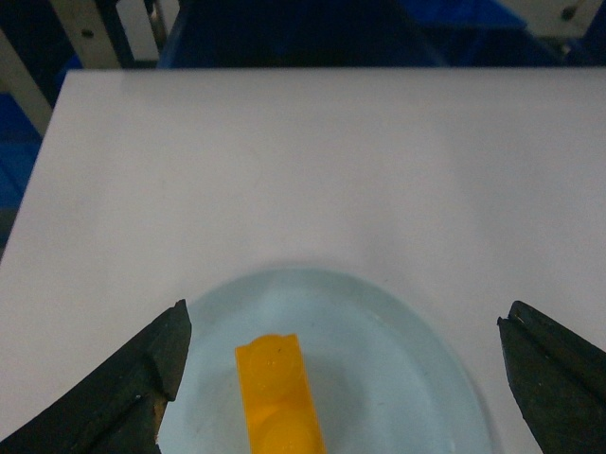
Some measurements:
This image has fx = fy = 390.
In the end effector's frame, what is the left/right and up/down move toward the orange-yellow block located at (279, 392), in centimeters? The gripper should go 2.2 centimeters to the left and 6.2 centimeters down.
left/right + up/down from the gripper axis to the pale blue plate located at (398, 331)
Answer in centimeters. To center the pale blue plate located at (398, 331) on the tool axis, the gripper moves 4.2 centimeters to the right and 9.0 centimeters down.
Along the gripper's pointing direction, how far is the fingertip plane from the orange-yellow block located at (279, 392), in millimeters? Approx. 27 millimeters.
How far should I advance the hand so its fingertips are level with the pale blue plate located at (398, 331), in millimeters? 89 millimeters in the pointing direction.
